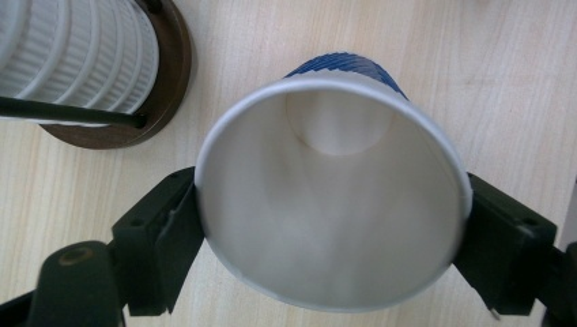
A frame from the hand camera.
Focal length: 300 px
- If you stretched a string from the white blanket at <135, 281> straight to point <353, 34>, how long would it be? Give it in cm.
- no white blanket in view
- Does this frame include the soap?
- no
- Give the pixel coordinates of a blue cup.
- <334, 205>
